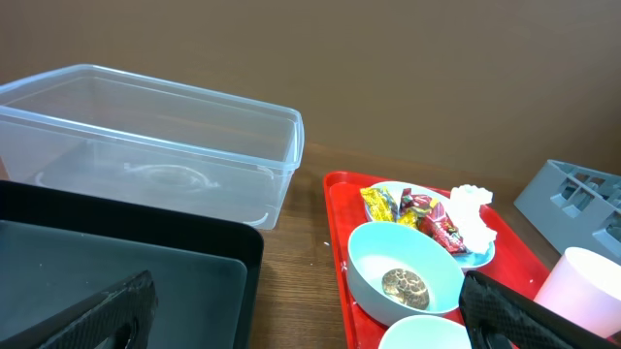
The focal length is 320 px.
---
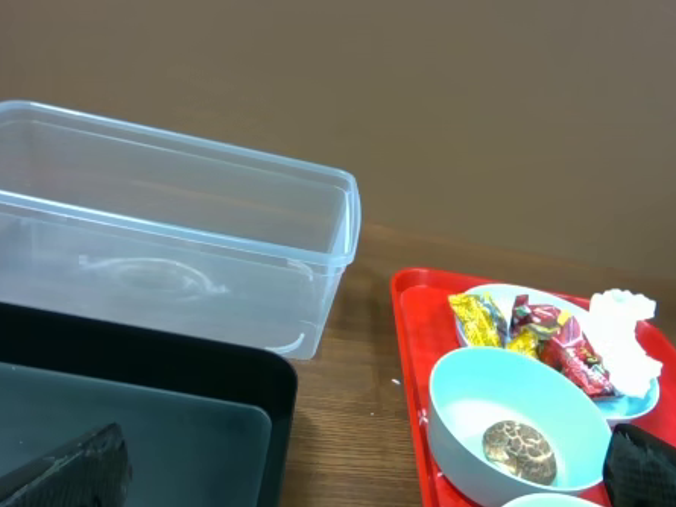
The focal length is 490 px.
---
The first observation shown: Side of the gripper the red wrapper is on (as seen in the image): right
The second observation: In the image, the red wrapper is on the right.
